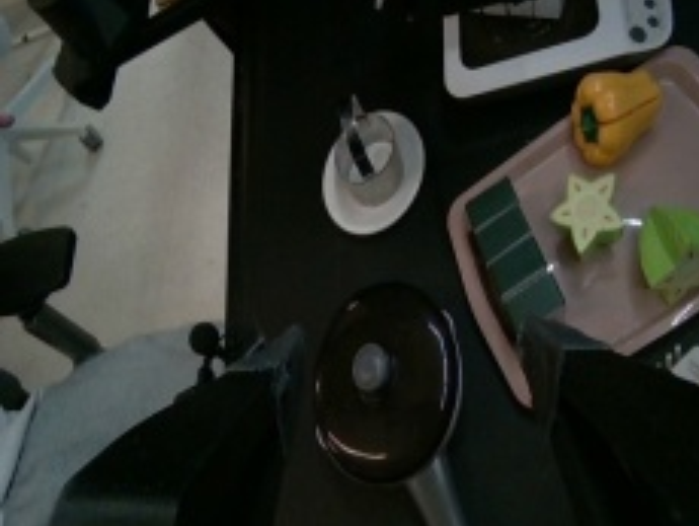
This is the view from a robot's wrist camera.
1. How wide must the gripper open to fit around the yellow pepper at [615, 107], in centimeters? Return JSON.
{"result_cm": 6.0}
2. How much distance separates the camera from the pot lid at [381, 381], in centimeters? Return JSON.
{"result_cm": 32.7}
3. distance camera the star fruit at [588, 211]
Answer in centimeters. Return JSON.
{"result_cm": 34.5}
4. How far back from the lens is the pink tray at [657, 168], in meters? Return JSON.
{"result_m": 0.365}
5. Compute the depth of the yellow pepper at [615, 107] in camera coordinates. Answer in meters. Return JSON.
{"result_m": 0.359}
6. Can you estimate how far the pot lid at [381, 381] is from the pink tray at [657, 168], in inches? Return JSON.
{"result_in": 9.7}
